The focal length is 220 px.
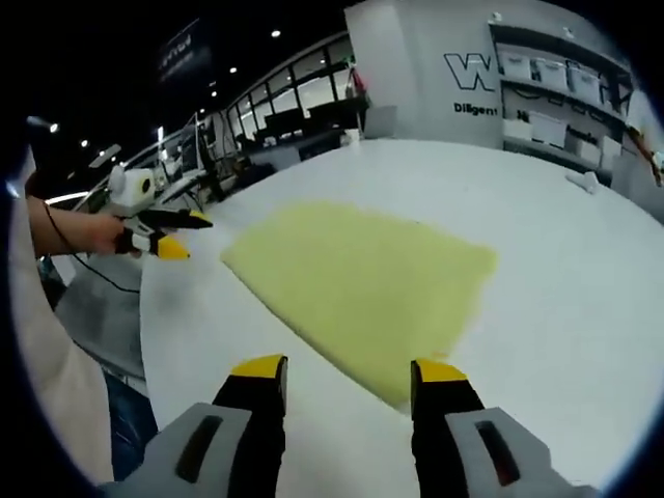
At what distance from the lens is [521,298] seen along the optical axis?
17.2cm

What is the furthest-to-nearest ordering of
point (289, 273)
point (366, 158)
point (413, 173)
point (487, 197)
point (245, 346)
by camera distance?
point (366, 158), point (413, 173), point (487, 197), point (289, 273), point (245, 346)

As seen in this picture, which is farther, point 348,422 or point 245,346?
point 245,346

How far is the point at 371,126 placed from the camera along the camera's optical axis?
213.5 cm

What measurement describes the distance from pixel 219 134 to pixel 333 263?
6571 mm

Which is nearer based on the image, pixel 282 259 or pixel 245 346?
pixel 245 346

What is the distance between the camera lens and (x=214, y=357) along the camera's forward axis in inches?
7.49

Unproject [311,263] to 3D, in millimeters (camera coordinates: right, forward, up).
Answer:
(-43, 286, -5)

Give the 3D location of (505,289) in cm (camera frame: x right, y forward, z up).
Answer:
(17.1, 18.7, -3.2)

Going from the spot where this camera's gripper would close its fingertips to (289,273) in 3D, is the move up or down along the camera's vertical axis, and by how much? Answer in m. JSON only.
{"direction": "up", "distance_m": 0.038}

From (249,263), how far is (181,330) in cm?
15.0

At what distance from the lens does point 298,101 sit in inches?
139.24

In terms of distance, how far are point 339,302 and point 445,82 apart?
2.71m

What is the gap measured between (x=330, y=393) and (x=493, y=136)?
2663 mm

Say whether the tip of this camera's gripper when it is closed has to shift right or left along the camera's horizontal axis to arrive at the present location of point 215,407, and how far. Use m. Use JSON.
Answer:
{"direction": "left", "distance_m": 0.058}

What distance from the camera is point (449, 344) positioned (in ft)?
0.53

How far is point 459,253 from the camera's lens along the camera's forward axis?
0.24 m

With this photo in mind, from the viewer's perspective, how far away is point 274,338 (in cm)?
20.3

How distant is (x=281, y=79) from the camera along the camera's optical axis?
336.6cm

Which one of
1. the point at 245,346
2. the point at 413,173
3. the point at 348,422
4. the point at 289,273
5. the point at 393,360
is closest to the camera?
the point at 348,422

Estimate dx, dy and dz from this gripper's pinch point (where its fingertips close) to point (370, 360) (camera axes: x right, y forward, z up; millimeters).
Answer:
(10, 39, -27)

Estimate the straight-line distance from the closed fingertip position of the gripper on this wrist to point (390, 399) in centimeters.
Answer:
5.4

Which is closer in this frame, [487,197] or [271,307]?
[271,307]

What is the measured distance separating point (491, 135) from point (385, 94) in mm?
1287

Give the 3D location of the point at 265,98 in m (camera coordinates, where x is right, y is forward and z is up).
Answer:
(-1.888, 3.943, 3.843)

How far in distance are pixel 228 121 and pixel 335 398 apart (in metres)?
6.97

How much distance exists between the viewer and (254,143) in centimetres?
254.1
